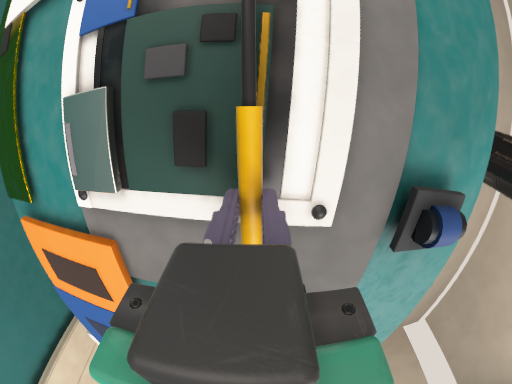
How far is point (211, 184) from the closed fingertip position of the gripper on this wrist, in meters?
0.044

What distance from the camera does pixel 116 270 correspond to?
0.814ft

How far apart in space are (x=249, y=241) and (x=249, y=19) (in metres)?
0.168

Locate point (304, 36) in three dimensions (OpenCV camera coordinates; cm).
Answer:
(4.2, -13.5, 13.9)

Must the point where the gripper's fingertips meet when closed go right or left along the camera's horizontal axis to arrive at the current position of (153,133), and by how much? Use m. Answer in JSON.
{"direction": "left", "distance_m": 0.090}

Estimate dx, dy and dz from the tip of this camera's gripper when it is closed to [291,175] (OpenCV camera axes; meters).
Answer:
(0.038, -0.020, 0.024)

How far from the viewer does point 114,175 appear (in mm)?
175

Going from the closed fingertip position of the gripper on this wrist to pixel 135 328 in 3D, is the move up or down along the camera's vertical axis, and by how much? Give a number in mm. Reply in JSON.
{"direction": "down", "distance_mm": 35}

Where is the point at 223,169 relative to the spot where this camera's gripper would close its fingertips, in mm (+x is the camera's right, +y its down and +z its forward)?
(-25, -25, 13)

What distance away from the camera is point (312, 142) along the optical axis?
17.9 centimetres

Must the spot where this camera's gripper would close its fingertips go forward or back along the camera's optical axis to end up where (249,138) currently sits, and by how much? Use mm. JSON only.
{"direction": "back", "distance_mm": 36}

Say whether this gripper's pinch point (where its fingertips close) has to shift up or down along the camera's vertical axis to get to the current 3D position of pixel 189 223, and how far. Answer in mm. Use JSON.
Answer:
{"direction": "down", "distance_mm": 32}

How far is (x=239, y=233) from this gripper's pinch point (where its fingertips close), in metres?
0.081

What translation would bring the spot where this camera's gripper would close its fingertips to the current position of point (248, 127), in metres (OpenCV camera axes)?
(-0.001, -0.047, -0.039)

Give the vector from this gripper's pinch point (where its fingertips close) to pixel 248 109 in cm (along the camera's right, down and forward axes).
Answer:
(-0.1, -5.8, -4.4)

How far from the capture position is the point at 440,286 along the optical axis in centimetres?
151.9

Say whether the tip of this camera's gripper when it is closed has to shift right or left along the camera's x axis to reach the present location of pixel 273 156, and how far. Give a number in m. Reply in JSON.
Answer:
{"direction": "right", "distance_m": 0.020}

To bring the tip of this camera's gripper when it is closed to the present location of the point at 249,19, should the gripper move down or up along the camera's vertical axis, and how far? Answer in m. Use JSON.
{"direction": "up", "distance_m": 0.120}
